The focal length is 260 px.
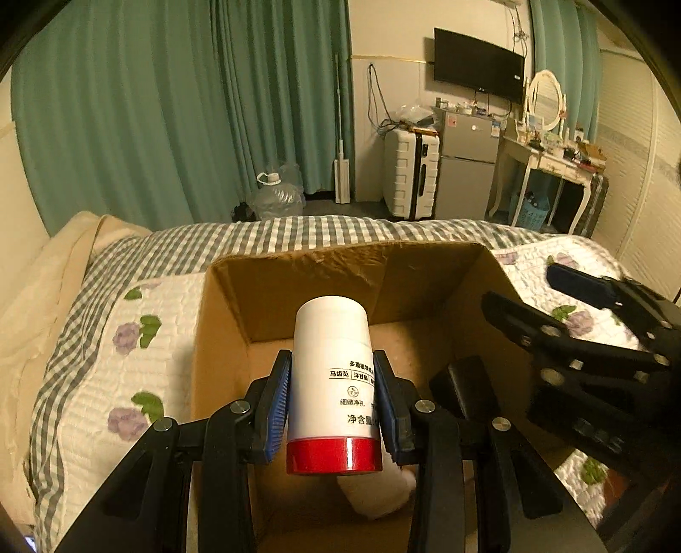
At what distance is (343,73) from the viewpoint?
1.337 meters

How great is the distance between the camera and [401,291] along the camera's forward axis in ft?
0.729

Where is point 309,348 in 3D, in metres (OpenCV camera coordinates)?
(-0.008, 0.022, 0.100)

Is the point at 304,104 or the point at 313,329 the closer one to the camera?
the point at 313,329

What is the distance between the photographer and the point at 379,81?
52.53 inches

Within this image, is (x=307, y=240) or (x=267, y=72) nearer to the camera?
(x=307, y=240)

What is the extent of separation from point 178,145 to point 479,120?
5.596ft

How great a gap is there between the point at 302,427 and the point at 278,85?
2.037m

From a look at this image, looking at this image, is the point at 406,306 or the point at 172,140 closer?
the point at 406,306

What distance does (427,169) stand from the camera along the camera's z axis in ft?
4.477

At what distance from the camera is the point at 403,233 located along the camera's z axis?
35.4 cm

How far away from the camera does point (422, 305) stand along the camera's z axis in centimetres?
24.4

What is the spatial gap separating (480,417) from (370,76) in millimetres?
1938

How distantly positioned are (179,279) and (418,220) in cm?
159.6

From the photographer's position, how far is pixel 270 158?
1.811 meters

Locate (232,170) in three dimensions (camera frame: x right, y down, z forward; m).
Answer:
(-0.740, -0.909, 1.732)

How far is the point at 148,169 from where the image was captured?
877 millimetres

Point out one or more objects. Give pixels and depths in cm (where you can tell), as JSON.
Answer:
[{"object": "red cap", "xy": [334, 457], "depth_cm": 7.0}, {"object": "beige pillow", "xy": [38, 298]}, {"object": "open cardboard box", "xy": [298, 272], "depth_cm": 18.0}]
